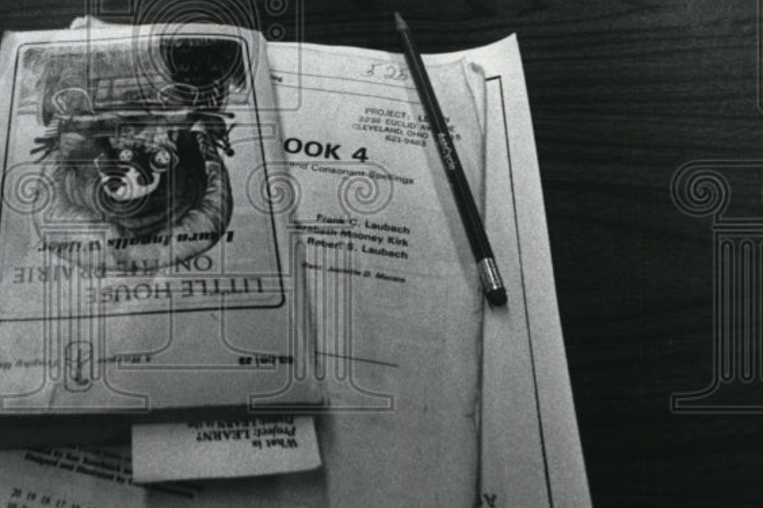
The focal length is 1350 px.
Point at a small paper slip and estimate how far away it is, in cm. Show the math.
Position in the image: (224, 449)
Opposite edges: (130, 454), (317, 443)
Size in pixels = √((317 - 130)² + (454 - 443)²) = 187 px
Real size ≈ 7.5 cm
Depth = focal length × real size / size in pixels = 1350 × 7.5 / 187 = 54.1 cm
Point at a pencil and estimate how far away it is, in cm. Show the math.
Position in the image: (454, 174)
Opposite edges: (397, 14), (500, 304)
Size in pixels = √((500 - 397)² + (304 - 14)²) = 308 px
Real size ≈ 13.3 cm
Depth = focal length × real size / size in pixels = 1350 × 13.3 / 308 = 58.3 cm
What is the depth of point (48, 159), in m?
0.594
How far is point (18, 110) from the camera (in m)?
0.603
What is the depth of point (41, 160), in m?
0.593
